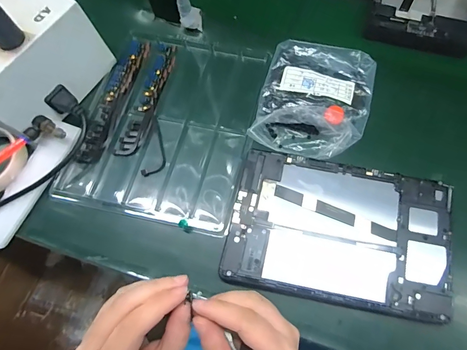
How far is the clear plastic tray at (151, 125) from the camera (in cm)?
42.3
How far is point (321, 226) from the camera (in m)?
0.349
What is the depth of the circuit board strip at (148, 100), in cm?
43.8
